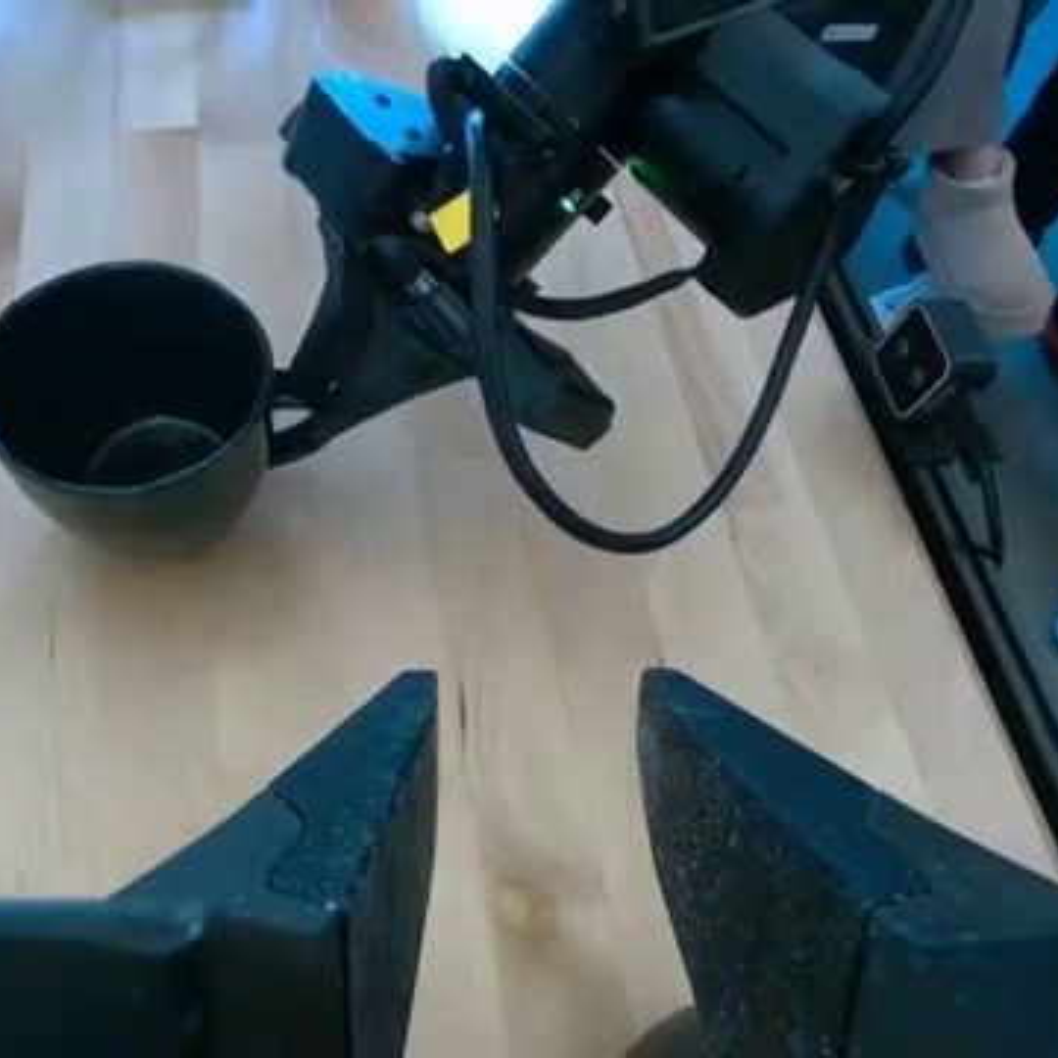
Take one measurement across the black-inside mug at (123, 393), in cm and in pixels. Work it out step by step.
Real size ≈ 11.4 cm
Edge pixels: (123, 263), (123, 542)
Size in pixels = 542 − 263 = 279 px
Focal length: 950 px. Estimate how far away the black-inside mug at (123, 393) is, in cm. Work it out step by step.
Depth = focal length × real size ÷ size in pixels = 950 × 11.4 ÷ 279 = 38.8 cm
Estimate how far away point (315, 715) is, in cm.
38.6
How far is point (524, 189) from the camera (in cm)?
32.4
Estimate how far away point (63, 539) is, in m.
0.42
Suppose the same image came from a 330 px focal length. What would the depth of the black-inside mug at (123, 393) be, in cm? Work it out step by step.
Depth = focal length × real size ÷ size in pixels = 330 × 11.4 ÷ 279 = 13.5 cm
